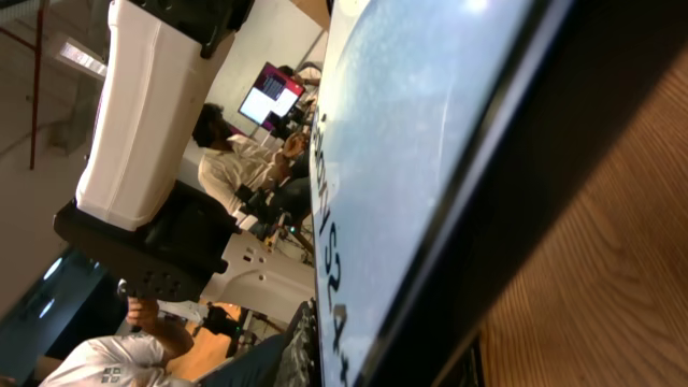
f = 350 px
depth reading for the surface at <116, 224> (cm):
29.6
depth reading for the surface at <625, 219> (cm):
40.7
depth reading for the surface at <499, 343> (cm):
46.0
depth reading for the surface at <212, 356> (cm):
150.7
